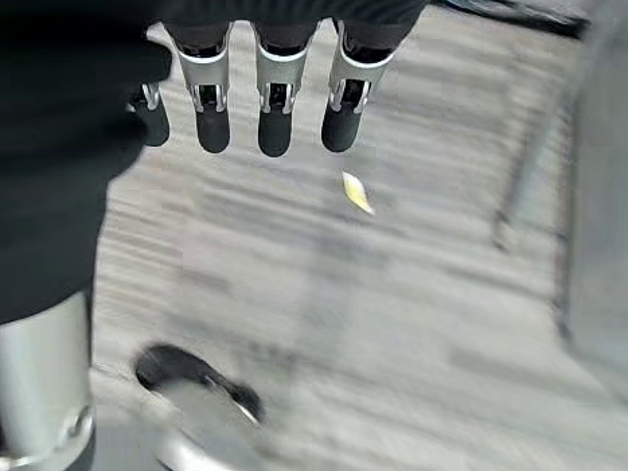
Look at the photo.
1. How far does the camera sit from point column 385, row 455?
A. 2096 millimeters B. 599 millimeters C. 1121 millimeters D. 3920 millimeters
B
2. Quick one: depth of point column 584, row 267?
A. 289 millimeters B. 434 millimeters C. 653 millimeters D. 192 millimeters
C
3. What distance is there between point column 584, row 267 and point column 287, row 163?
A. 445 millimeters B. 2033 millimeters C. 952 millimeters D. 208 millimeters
A
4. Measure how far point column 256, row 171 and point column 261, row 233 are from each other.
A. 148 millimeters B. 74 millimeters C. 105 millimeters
C
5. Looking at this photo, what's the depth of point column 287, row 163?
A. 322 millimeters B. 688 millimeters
B
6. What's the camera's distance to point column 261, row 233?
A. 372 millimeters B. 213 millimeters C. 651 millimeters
C
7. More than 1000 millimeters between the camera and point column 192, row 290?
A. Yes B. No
B
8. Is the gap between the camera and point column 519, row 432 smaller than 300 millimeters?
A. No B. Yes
A
